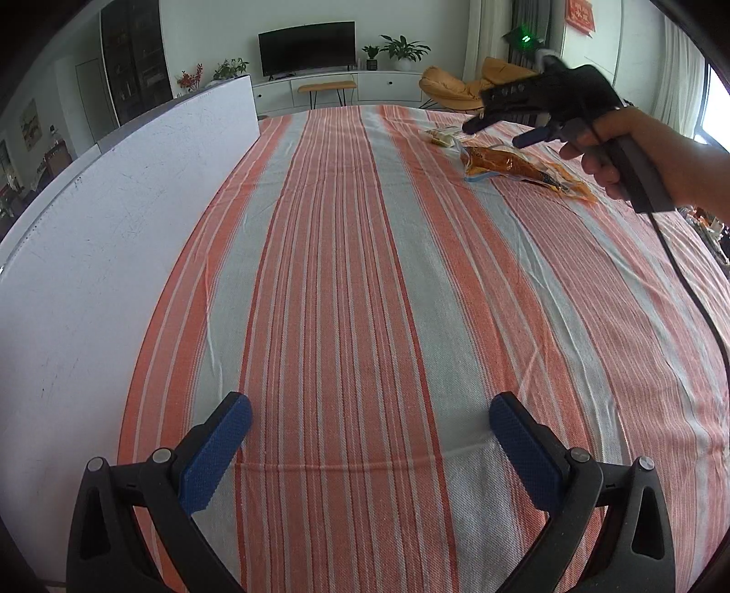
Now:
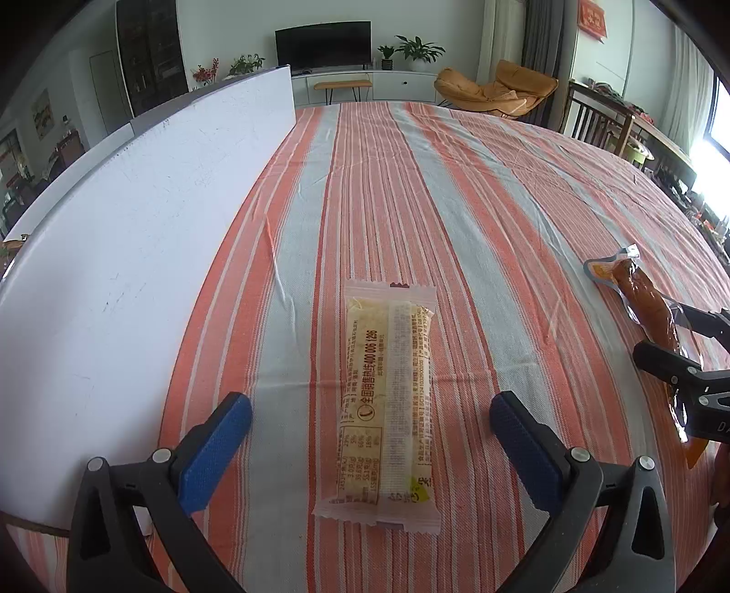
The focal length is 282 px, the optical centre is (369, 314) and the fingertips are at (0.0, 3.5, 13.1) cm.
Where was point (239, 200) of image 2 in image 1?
[182, 238]
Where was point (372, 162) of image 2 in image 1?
[329, 180]
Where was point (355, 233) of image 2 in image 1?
[294, 277]
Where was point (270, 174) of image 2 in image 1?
[220, 201]
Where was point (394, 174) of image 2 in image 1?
[350, 195]
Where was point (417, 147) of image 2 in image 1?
[383, 158]
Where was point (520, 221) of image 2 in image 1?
[495, 247]
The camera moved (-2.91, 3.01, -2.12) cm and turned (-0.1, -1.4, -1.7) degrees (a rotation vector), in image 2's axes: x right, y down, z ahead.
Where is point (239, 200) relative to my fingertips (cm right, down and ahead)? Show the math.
Same point in image 1: (182, 238)
Lens distortion: too large to triangulate
Estimated depth ≈ 19.7 cm
Right of the camera ≈ -10.5 cm
Down from the camera ≈ -9.2 cm
Offset = (right, down, depth) - fingertips = (-10.5, -9.2, 19.7) - (0.0, 3.5, 13.1) = (-10.5, -12.7, 6.6) cm
Between the fingers? no
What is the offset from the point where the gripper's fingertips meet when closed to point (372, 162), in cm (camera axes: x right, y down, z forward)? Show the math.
Same point in image 1: (329, 180)
Lens distortion: too large to triangulate
Estimated depth ≈ 24.2 cm
Right of the camera ≈ 0.3 cm
Down from the camera ≈ -14.6 cm
Offset = (right, down, depth) - fingertips = (0.3, -14.6, 24.2) - (0.0, 3.5, 13.1) = (0.3, -18.1, 11.1) cm
Between the fingers? no
